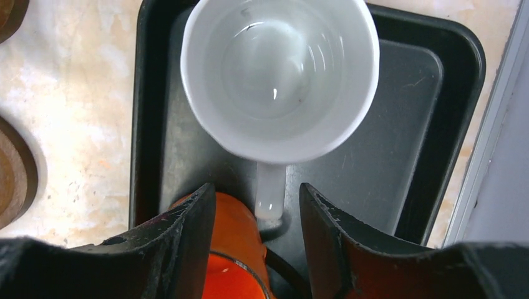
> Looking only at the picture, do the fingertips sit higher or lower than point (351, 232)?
higher
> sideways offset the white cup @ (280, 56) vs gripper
right: 1.6 centimeters
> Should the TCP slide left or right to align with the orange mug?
left
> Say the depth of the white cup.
19.6 centimeters
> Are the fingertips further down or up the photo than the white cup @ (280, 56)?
down
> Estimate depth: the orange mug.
14.8 centimeters
